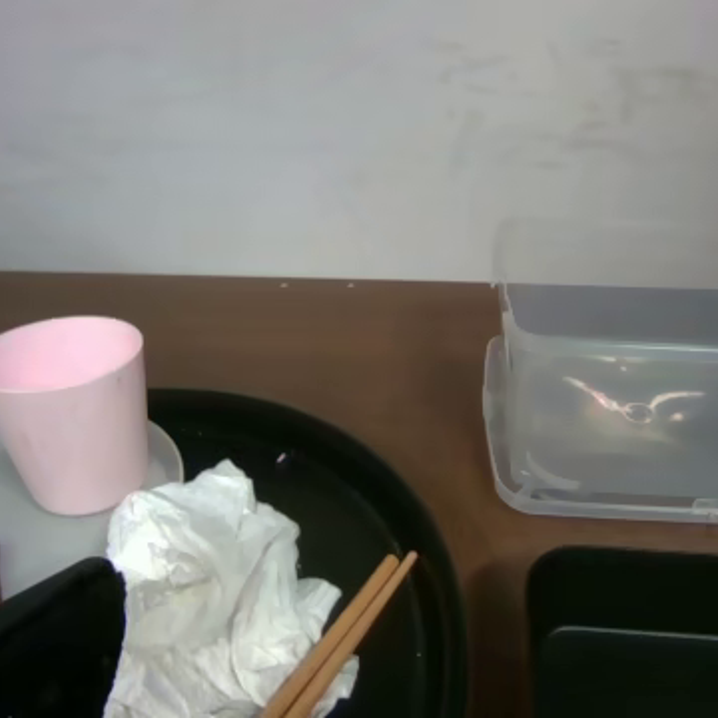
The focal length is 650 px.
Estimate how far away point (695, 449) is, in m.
0.334
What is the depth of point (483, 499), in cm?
35.9
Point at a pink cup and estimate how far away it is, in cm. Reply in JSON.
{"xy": [82, 397], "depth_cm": 29.1}
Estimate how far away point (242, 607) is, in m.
0.260
